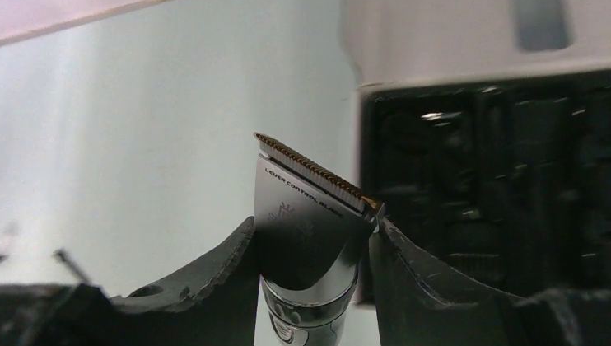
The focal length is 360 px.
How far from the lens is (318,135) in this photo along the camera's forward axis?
1.400 ft

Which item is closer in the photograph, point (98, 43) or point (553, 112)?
point (553, 112)

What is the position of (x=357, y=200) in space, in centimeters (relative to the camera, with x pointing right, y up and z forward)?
(1.7, -0.9, 11.2)

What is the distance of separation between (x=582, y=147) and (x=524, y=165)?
0.152 ft

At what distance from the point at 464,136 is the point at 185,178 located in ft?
1.125

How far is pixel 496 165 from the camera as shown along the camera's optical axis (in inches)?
12.04

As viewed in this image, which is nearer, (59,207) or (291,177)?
(291,177)

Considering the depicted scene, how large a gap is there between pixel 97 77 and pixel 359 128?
0.465m

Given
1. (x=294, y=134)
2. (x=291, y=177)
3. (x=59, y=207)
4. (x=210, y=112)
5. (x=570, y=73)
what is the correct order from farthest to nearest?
(x=59, y=207)
(x=210, y=112)
(x=294, y=134)
(x=570, y=73)
(x=291, y=177)

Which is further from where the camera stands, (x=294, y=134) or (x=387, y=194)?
(x=294, y=134)

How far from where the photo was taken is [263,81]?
47.2 centimetres

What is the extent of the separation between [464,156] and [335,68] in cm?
19.9

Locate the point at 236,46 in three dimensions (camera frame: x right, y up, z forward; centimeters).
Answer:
(-9.6, 17.7, 50.3)

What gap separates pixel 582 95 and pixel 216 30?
45.5 centimetres

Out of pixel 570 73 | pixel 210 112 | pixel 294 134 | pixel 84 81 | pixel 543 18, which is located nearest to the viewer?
pixel 570 73

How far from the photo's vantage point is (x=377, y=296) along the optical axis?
0.399 ft

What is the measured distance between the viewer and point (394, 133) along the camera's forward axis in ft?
1.136

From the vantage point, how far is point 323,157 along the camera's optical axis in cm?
41.8

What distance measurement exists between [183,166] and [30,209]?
0.279 metres

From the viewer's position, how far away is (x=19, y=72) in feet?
2.142

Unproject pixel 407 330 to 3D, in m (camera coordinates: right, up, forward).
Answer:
(0.024, -0.038, 0.082)

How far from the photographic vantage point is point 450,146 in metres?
0.327

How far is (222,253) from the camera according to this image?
0.101 metres
